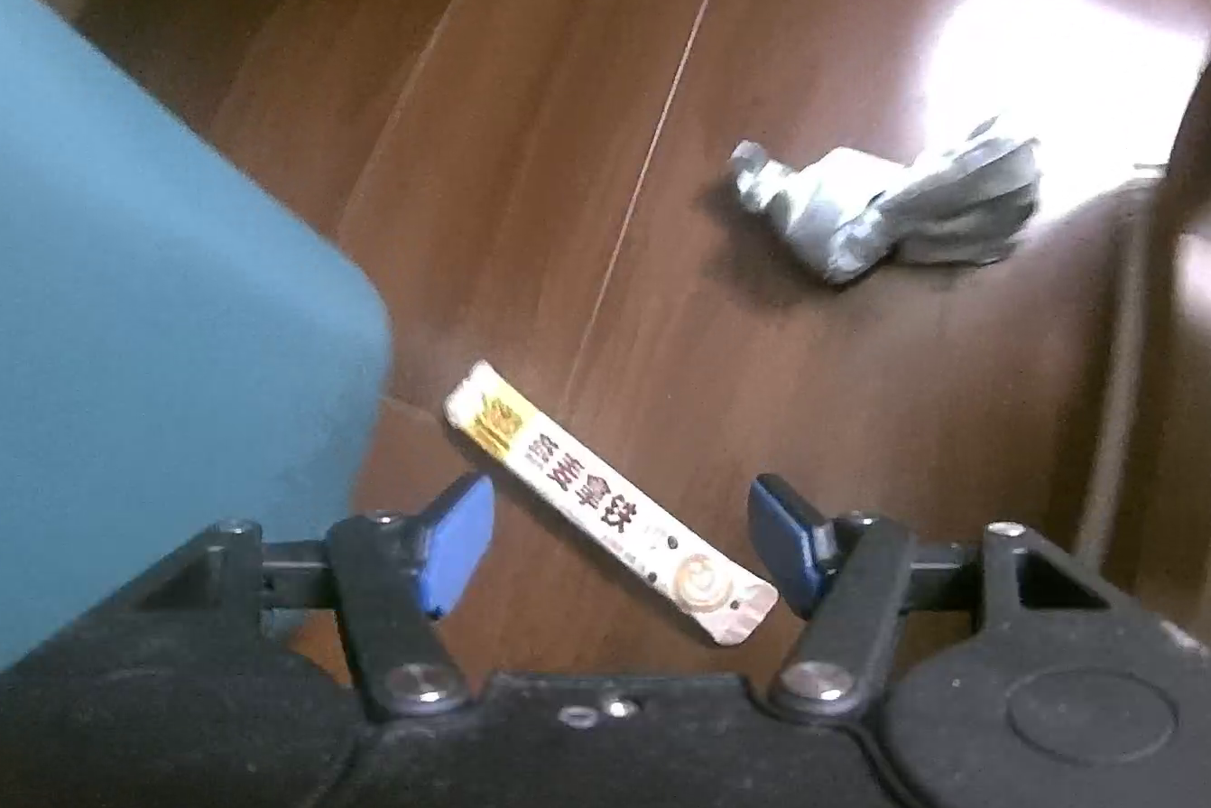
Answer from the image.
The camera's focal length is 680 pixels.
If you widened the canvas to add room next to the long coffee sachet located at (609,501) on the side away from the crumpled silver wrapper, which edge would you extend, right or left?
Answer: left
If a waterline drawn on the image rose steadily from its bottom edge, which of the long coffee sachet located at (609,501) or the crumpled silver wrapper would it reach first?
Answer: the long coffee sachet
If the crumpled silver wrapper and the long coffee sachet located at (609,501) were both pushed rightward across the camera's view, which of the long coffee sachet located at (609,501) or the crumpled silver wrapper would be in the lead?
Answer: the crumpled silver wrapper
